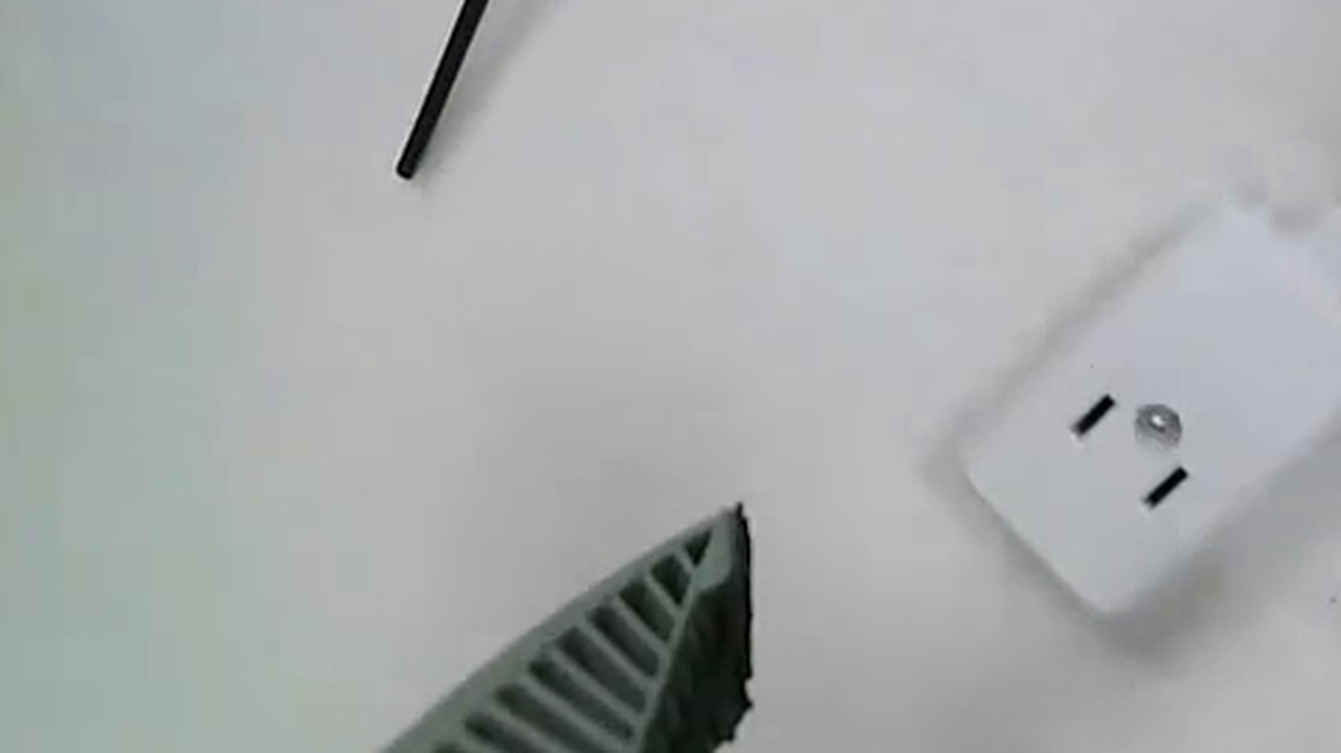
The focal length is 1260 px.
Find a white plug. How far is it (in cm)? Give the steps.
Location: (1233, 352)
Edges: (1113, 298), (1278, 476)
Size in the image = √((1278 − 1113)² + (476 − 298)²) = 243 px
True size ≈ 2.8 cm
Distance from the camera = focal length × true size / size in the image = 1260 × 2.8 / 243 = 14.5 cm
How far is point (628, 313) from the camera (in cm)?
20.1
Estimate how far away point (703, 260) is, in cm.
19.4
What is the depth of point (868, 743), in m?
0.20
